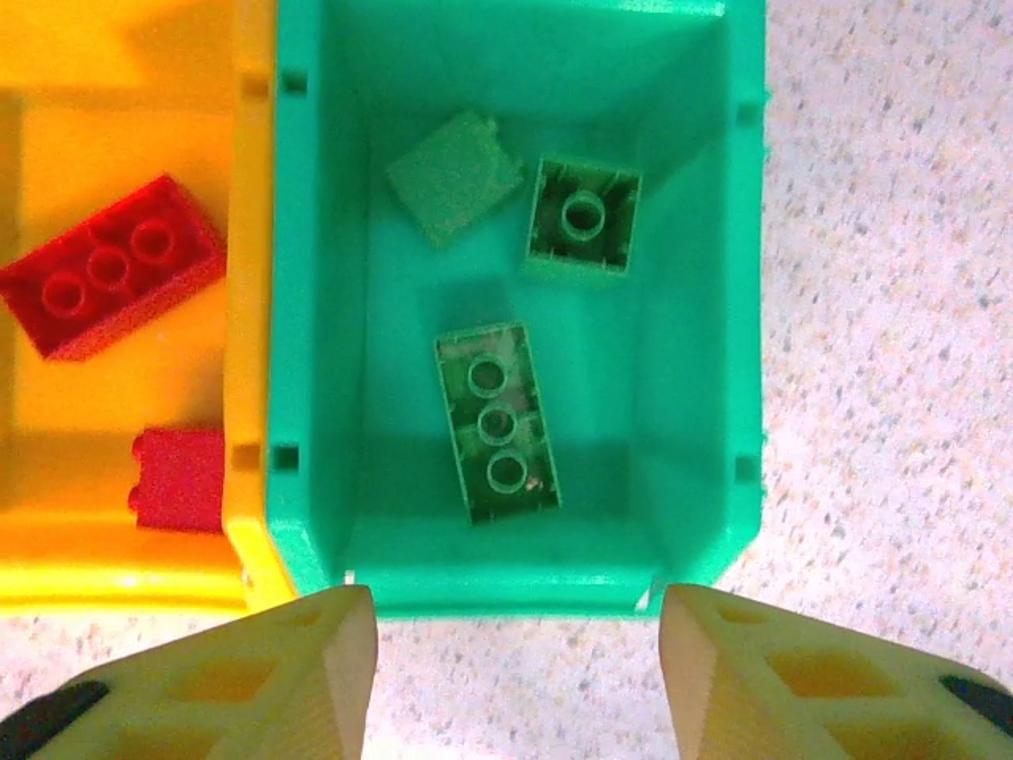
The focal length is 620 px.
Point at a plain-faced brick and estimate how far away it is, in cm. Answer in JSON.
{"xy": [458, 178], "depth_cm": 20.9}
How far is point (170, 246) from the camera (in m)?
0.200
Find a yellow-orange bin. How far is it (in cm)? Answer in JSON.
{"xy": [239, 239], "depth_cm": 14.7}
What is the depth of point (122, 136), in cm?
21.4
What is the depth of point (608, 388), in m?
0.227
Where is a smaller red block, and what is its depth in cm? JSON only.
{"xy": [178, 474], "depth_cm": 18.7}
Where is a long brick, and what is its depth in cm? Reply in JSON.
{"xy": [496, 418], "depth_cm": 20.6}
